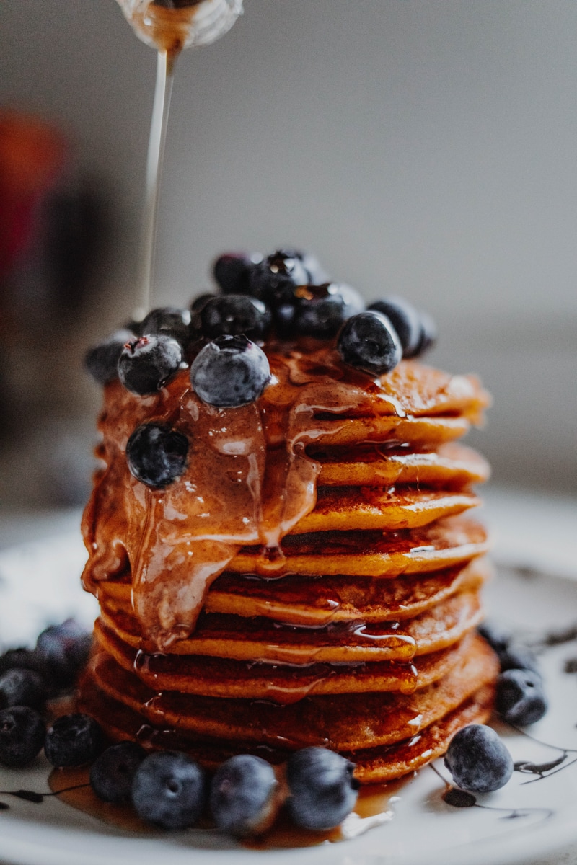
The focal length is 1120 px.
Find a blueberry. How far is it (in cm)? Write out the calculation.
Pixel: (320, 788)
Opposite edges: (316, 747), (324, 830)
Span in the image = sqrt((324 - 316)^2 + (830 - 747)^2) = 83 px
Actual span: about 1.6 cm
Distance from the camera = focal length * actual span / span in the image = 1120 * 1.6 / 83 = 21.6 cm
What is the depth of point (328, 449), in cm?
24.3
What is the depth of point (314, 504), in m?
0.235
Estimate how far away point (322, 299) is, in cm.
25.4
